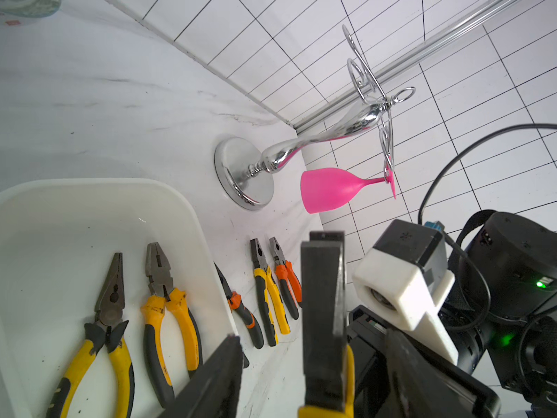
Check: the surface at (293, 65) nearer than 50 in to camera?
Yes.
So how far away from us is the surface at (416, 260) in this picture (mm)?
Approx. 104 mm.
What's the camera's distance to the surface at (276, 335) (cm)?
Approx. 42.0 cm.
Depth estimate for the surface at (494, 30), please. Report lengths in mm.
Approx. 540 mm.
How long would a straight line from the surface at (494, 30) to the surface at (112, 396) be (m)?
Approx. 0.983 m.
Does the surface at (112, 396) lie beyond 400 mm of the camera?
No.
